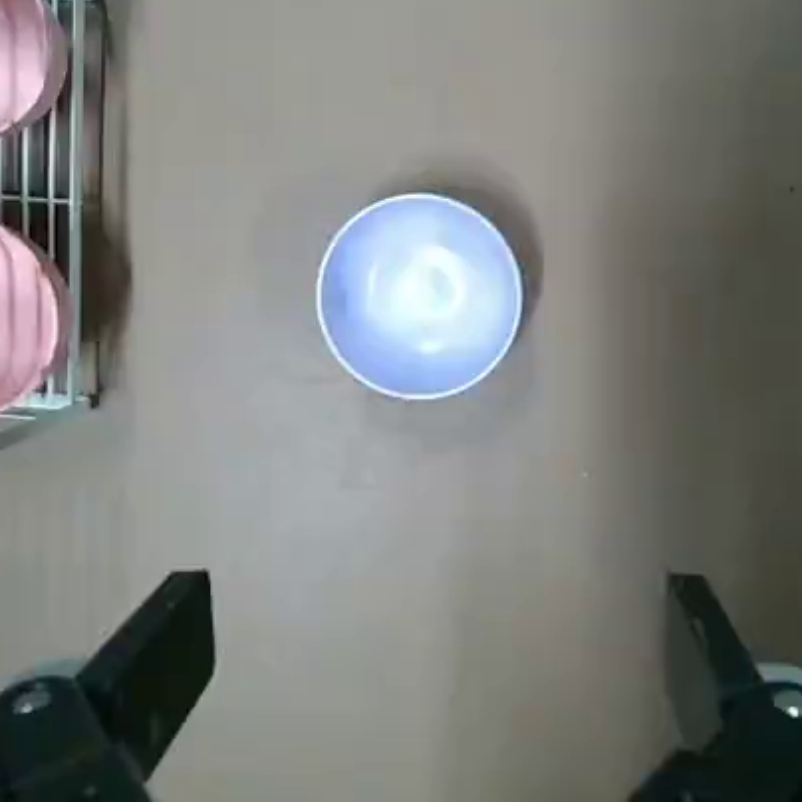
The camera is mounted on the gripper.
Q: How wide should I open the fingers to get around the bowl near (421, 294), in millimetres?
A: about 138 millimetres
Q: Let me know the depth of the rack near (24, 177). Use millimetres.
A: about 545 millimetres
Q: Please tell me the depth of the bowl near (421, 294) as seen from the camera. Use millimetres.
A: about 550 millimetres
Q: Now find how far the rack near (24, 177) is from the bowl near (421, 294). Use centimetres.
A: about 29.5 centimetres
